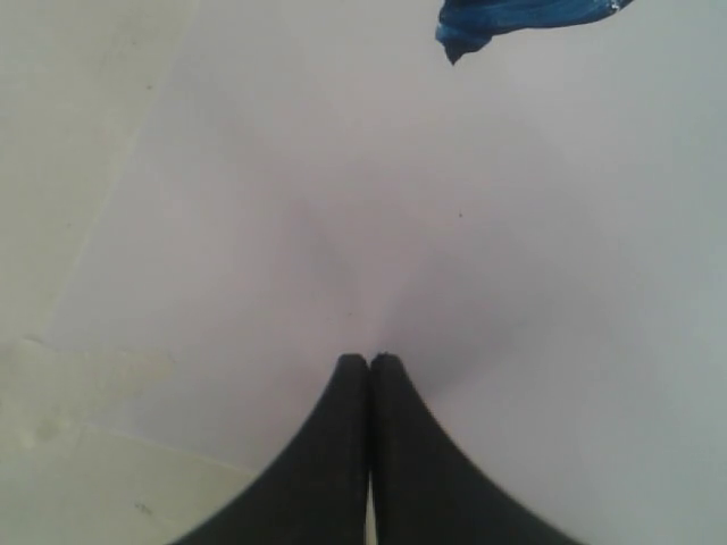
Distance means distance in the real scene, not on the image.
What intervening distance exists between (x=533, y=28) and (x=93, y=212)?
130 millimetres

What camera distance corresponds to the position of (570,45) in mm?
170

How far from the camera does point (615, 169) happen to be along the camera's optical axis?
0.168 metres

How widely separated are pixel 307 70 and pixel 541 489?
0.124 metres

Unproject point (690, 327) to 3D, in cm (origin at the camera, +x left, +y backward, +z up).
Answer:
(-9.7, -16.8, -2.4)

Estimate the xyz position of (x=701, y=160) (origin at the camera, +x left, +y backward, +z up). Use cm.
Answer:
(-10.7, -17.9, 2.7)

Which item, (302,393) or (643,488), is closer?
(302,393)

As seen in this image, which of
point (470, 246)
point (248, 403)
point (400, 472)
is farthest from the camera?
point (470, 246)

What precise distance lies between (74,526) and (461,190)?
0.387 feet

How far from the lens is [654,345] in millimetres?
163

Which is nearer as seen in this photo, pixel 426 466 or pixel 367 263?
pixel 426 466

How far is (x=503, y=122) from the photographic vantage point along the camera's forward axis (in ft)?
0.521

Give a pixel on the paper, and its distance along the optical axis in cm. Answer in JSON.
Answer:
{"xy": [340, 181], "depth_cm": 14.2}

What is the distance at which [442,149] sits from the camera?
5.98 inches

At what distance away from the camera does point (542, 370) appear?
152 mm

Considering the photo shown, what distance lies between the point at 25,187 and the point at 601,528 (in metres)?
0.164

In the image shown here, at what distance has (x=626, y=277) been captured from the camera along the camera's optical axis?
0.164 meters

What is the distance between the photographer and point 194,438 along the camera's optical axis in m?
0.124
